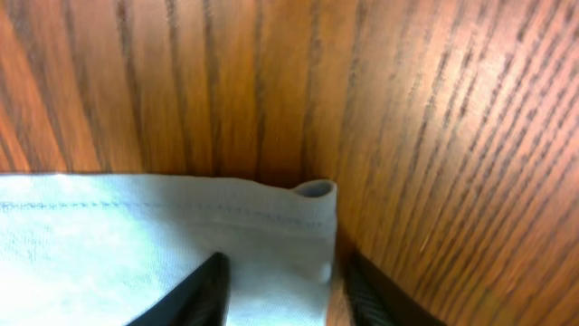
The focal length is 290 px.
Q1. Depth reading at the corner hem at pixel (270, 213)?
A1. Roughly 8.7 centimeters

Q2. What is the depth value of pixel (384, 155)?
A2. Roughly 7.9 centimeters

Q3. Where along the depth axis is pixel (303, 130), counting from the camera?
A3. Roughly 7.6 centimeters

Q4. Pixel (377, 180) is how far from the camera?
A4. Roughly 8.2 centimeters

